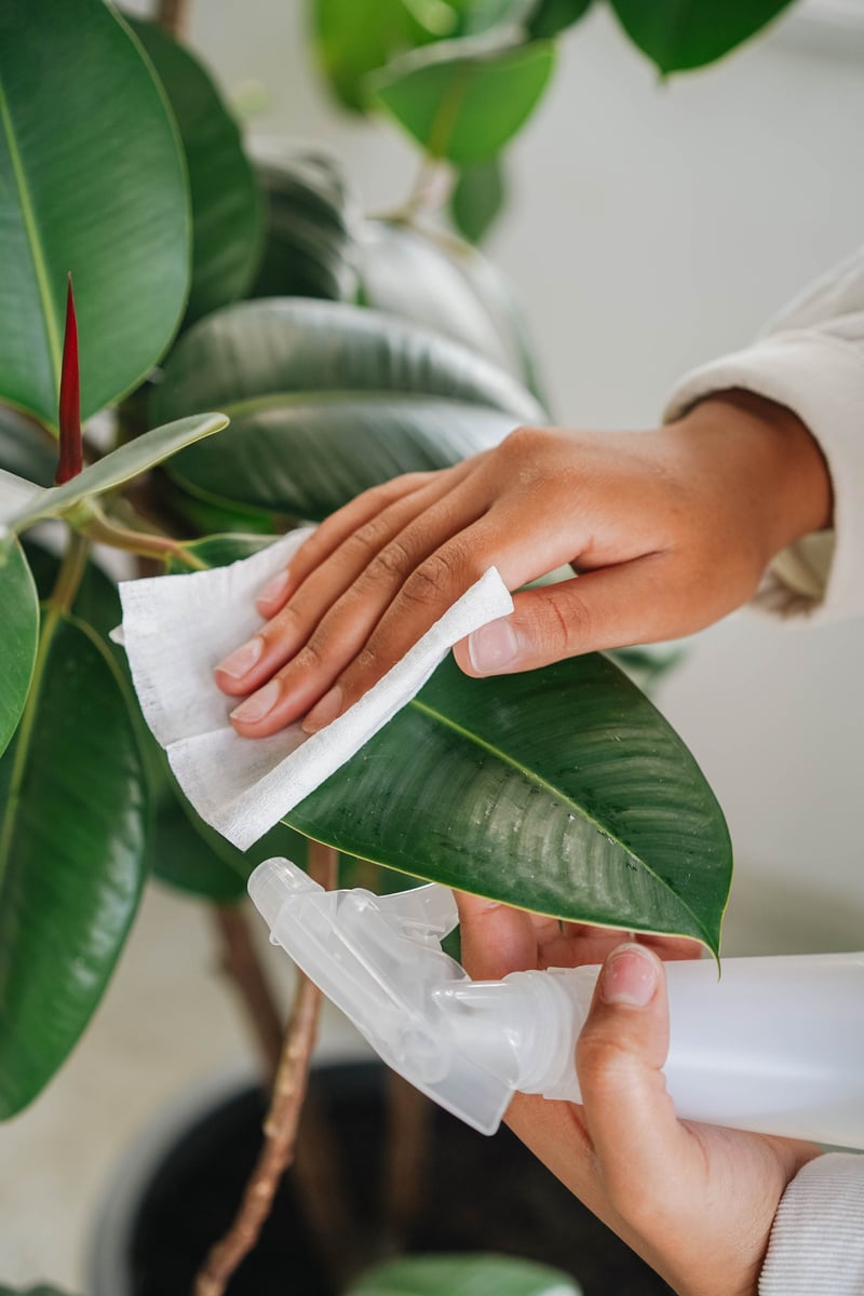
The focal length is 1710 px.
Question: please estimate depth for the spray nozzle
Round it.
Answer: 17 inches.

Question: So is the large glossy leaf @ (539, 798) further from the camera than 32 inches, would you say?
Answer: Nope.

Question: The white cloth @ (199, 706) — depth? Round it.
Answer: 20 inches.

